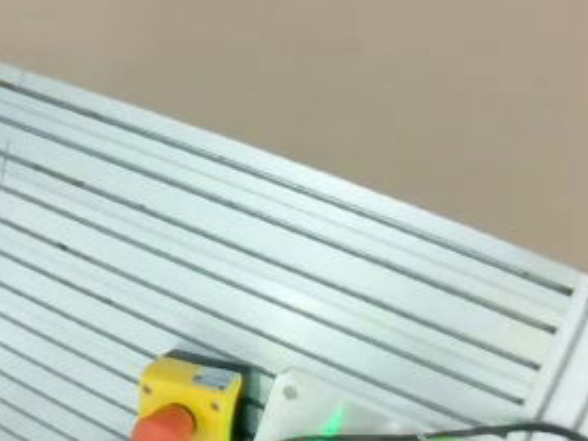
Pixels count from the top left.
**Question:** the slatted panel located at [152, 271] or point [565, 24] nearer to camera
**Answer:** Point [565, 24]

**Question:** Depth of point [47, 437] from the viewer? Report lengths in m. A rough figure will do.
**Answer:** About 0.70 m

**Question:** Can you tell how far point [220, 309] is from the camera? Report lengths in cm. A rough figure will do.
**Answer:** About 61 cm

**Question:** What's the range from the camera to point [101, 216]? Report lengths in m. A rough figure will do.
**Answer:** About 0.63 m

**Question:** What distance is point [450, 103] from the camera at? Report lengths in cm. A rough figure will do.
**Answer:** About 39 cm

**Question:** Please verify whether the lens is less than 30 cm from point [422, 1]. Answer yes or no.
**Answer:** No

